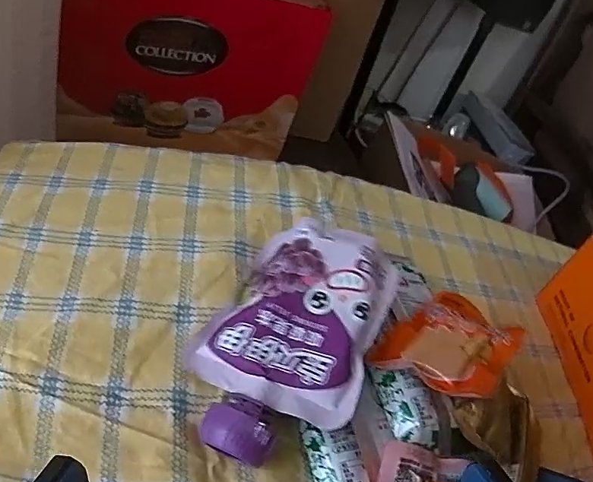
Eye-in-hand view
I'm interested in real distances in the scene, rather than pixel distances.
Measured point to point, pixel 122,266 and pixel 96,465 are 108 mm apart.
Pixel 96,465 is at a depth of 158 mm.
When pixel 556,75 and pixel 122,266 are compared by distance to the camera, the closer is pixel 122,266.
